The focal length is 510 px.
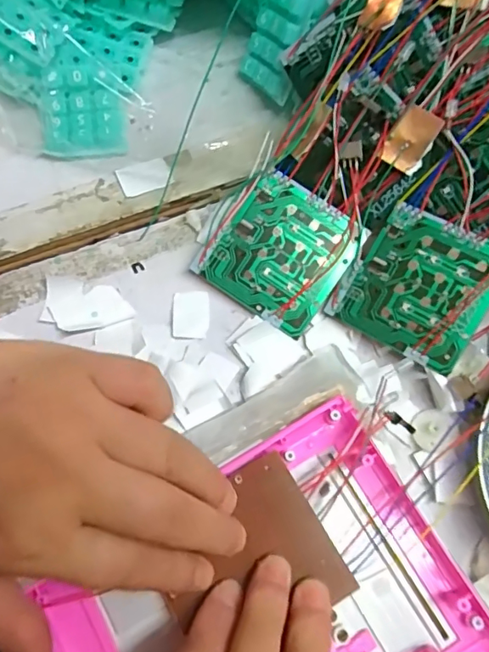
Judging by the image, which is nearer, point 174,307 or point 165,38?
point 174,307

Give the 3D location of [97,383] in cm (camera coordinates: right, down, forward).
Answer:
(-5.3, 2.1, 18.5)

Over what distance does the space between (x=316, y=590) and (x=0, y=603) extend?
121mm

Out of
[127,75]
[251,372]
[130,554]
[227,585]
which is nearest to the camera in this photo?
[130,554]

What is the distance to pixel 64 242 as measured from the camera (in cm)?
29.7

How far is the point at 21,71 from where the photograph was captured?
0.297 m

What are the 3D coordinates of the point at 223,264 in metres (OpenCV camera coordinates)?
(-0.012, -0.035, 0.291)

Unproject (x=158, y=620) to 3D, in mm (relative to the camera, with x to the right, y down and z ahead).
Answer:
(-38, 128, 223)

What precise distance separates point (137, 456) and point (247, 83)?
0.253m

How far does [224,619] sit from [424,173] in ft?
0.762

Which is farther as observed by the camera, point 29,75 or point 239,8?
point 239,8

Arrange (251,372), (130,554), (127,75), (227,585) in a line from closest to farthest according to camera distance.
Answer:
(130,554) < (227,585) < (251,372) < (127,75)

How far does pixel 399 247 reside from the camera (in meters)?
0.278

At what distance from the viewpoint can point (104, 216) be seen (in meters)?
0.295

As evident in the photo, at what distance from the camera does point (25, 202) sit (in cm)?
29.9

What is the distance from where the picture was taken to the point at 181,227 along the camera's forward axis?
1.026 feet

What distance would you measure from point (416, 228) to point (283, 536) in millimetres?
171

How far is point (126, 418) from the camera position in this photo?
0.186 metres

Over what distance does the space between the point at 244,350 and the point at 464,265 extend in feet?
0.407

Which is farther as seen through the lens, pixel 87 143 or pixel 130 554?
pixel 87 143

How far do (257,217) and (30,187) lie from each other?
5.34 inches

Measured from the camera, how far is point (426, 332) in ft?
0.886

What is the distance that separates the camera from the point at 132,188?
11.91 inches
